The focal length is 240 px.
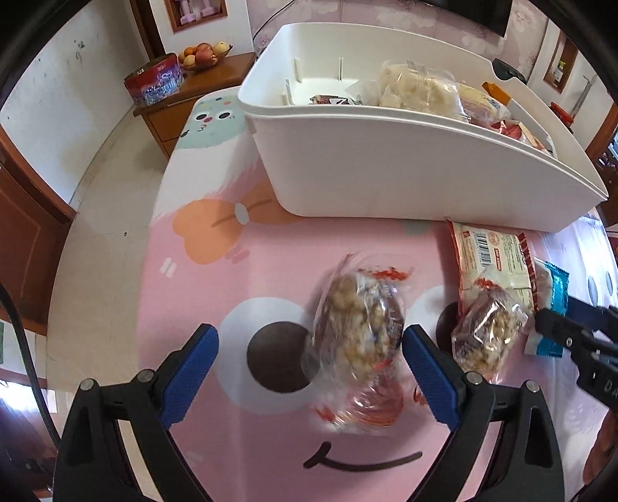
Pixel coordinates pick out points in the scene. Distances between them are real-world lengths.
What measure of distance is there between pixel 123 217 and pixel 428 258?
141.8 cm

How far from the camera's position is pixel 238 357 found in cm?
12.4

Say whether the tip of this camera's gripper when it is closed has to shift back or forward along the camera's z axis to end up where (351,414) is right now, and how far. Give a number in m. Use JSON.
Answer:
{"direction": "back", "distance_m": 0.022}

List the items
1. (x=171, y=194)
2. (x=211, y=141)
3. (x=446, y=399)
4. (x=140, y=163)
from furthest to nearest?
(x=140, y=163) → (x=211, y=141) → (x=171, y=194) → (x=446, y=399)

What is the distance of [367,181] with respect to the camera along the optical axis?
0.114 meters

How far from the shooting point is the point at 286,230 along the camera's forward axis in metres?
0.154

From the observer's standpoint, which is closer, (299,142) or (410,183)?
(299,142)

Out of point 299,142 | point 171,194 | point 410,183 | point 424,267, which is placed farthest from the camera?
point 171,194

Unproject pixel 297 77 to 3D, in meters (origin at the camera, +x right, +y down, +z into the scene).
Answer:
(-0.012, -0.232, 0.232)

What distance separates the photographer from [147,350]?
0.410 feet

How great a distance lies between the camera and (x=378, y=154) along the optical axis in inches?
3.74

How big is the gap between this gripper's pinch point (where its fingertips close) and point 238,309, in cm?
4.1

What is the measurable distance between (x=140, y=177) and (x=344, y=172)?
5.023 ft

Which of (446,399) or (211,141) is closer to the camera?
(446,399)

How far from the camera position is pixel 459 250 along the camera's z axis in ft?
0.432

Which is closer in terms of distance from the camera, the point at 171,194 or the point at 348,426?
the point at 348,426

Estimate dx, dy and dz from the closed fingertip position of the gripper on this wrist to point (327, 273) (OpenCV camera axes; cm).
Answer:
(1.2, -2.8, 1.1)

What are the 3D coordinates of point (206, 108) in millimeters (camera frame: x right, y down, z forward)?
(-127, -194, 234)

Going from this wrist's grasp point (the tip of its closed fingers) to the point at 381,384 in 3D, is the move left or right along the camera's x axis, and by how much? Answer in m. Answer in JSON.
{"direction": "right", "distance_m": 0.041}

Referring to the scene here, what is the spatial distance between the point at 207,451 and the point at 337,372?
0.097m

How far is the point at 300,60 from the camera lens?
213 millimetres

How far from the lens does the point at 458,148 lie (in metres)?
0.083

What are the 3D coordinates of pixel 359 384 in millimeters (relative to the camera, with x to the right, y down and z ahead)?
(25, 58, 100)

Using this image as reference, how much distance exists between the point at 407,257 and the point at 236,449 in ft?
0.518

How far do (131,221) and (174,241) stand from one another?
119.8 centimetres

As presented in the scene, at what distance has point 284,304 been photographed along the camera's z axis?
13.5 cm

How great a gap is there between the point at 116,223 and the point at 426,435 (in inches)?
58.84
